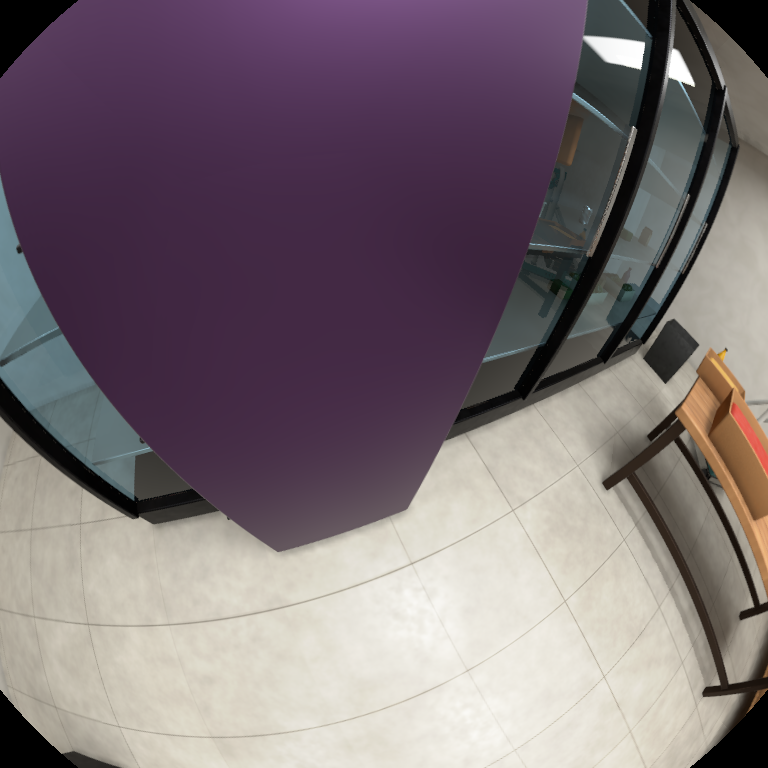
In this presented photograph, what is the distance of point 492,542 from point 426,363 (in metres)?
1.178

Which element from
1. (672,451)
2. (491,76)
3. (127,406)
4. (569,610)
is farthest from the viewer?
(672,451)

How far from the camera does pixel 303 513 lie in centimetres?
82.7

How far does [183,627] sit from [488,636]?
137.1 cm

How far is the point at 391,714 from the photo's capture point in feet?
2.171

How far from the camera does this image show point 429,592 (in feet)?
3.499

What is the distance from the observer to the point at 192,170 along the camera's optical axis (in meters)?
0.166

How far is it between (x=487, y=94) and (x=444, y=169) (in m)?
0.109

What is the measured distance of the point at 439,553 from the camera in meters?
1.192

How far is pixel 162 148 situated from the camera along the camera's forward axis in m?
0.137

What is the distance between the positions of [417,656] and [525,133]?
1.576 m

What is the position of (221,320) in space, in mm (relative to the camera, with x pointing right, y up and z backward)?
(-180, 70, -289)

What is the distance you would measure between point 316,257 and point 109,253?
0.717 feet

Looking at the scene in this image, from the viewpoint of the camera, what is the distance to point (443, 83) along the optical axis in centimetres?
17.6

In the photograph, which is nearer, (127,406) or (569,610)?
(127,406)

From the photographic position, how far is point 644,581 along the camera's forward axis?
994 millimetres

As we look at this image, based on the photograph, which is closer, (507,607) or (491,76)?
(491,76)

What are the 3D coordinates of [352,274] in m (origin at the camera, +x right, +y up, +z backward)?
(-0.036, 0.125, -0.320)

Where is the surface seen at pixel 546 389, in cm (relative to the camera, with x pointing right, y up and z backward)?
(106.6, -3.6, -174.1)

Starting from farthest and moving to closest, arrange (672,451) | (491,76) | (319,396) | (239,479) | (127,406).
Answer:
(672,451) → (239,479) → (319,396) → (127,406) → (491,76)

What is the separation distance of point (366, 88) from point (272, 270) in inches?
8.06

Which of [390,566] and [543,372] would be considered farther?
[543,372]

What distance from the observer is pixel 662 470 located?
151.6 centimetres
